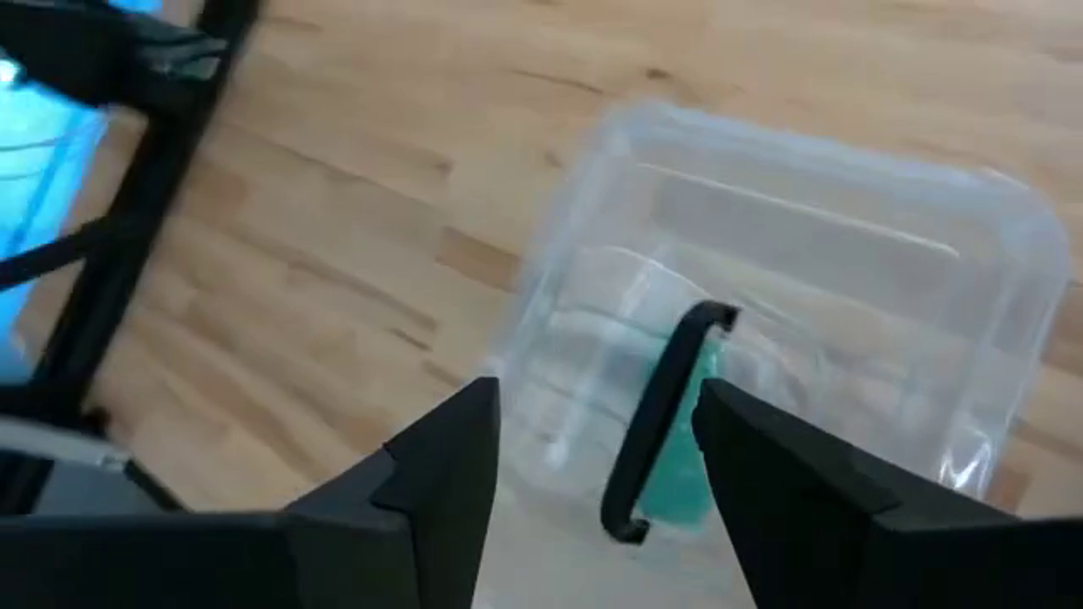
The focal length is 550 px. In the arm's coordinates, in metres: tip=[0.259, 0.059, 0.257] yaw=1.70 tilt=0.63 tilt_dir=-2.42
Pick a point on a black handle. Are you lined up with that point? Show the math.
Black handle: at (659, 422)
Where the gripper would land if lowered vertically: (678, 394)
Offset right in the image: about -0.006 m
Offset up in the image: about -0.009 m
Image right, in the arm's axes = (cos(yaw), sin(yaw)) = (cos(1.70), sin(1.70)) = (-0.129, 0.992)
Image up, in the arm's axes = (-sin(yaw), cos(yaw)) = (-0.992, -0.129)
Move = offset right * image right + offset up * image up = -0.006 * (-0.129, 0.992) + (-0.009) * (-0.992, -0.129) = (0.010, -0.005) m
Goal = tip + move = (0.259, 0.059) + (0.010, -0.005) = (0.269, 0.054) m
Length of the move = sqrt(0.010^2 + (-0.005)^2) = 0.011 m
Lined up (within 0.02 m)? 0.011 < 0.02, so yes
